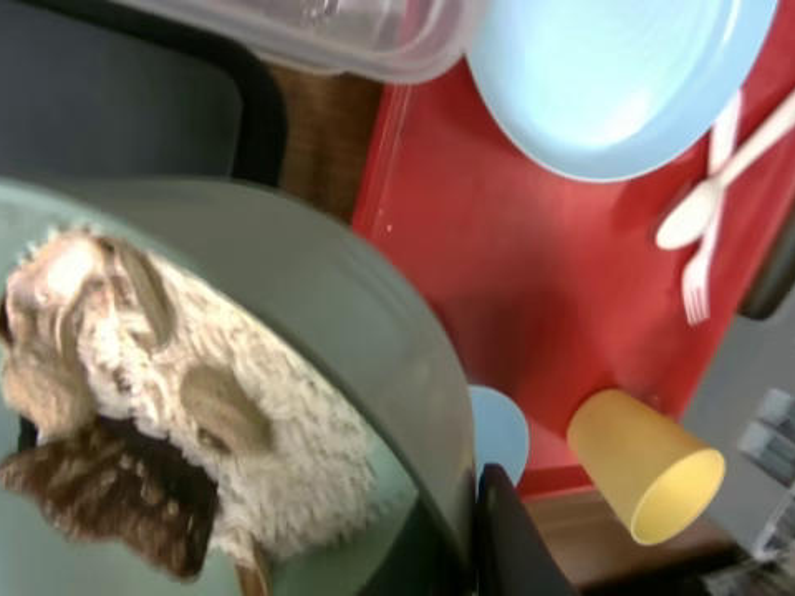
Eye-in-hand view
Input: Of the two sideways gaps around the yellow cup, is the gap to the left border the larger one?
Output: Yes
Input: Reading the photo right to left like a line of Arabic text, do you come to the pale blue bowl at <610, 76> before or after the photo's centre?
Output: Before
